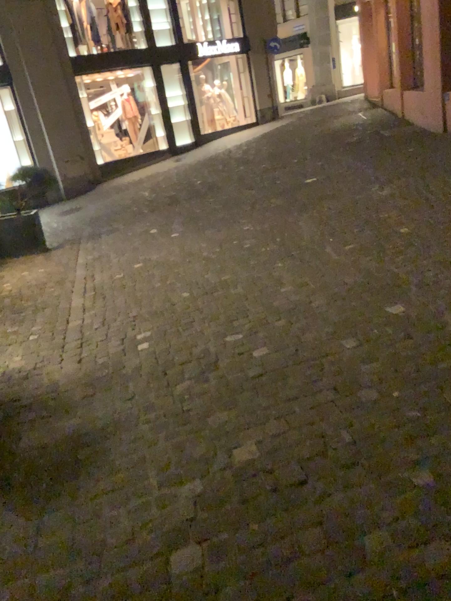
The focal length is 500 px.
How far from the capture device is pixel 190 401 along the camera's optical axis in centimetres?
249

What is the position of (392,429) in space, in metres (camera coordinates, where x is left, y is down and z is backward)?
(-0.64, 0.52, -1.92)

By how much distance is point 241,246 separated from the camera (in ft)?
16.2

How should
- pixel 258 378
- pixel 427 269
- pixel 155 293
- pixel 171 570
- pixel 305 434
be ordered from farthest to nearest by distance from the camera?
1. pixel 155 293
2. pixel 427 269
3. pixel 258 378
4. pixel 305 434
5. pixel 171 570

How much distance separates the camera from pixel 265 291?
3.69 metres

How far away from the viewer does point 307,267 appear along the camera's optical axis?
13.0ft

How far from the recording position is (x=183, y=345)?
3154mm

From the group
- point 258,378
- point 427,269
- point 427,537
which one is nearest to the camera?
point 427,537

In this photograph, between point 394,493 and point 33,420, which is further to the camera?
point 33,420

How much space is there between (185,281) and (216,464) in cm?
253

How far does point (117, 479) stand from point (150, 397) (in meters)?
0.62

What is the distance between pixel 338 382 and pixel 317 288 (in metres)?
1.26

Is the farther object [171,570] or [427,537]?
[171,570]

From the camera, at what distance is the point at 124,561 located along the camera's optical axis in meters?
1.65

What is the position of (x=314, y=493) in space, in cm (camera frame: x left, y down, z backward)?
(-31, 68, -172)

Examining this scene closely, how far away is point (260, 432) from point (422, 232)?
2.61 metres

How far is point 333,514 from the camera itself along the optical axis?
162 cm

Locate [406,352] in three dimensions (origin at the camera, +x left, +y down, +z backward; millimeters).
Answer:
(-874, 280, -2420)

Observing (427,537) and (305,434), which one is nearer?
(427,537)

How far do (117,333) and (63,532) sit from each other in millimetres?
1907

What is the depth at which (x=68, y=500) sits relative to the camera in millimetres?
2006

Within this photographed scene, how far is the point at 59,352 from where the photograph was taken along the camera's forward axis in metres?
3.56

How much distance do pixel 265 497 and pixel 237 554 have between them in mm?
239
